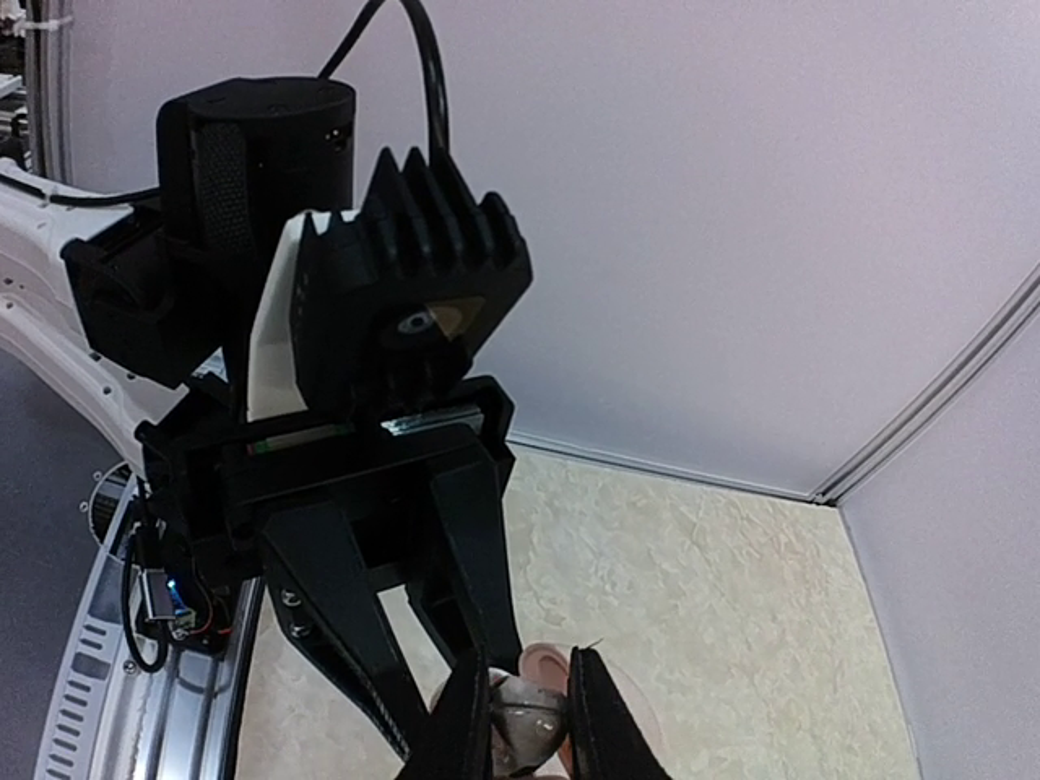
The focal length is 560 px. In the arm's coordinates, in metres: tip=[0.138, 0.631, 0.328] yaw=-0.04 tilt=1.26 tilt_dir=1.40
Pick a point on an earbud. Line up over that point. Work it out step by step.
Earbud: pixel (532, 709)
Spot straight below the gripper: (529, 673)
Gap right in the picture: about -0.002 m
Gap up in the picture: about -0.009 m
Picture right, in the arm's axes = (cos(yaw), sin(yaw)) = (cos(-0.04), sin(-0.04)) = (0.999, -0.040)
Picture up, in the arm's axes = (-sin(yaw), cos(yaw)) = (0.040, 0.999)
Move = gap right * picture right + gap up * picture up = -0.002 * (0.999, -0.040) + (-0.009) * (0.040, 0.999) = (-0.002, -0.009) m
Goal = tip + move = (0.138, 0.631) + (-0.002, -0.009) = (0.136, 0.622) m
Length of the move = sqrt((-0.002)^2 + (-0.009)^2) = 0.009 m
Lined up before moving (within 0.02 m)? 0.009 < 0.02, so yes
